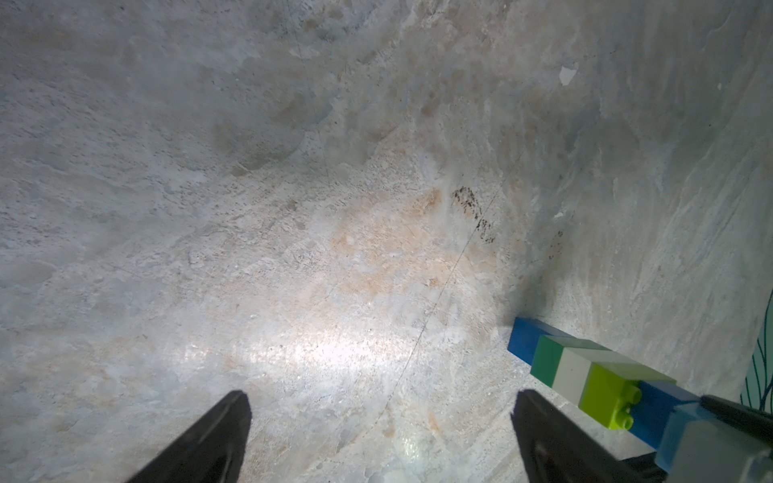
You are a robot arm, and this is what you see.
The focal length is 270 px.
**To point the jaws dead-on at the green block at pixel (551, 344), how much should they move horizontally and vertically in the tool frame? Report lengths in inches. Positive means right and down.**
(5.2, 2.7)

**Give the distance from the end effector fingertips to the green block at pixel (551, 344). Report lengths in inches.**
6.9

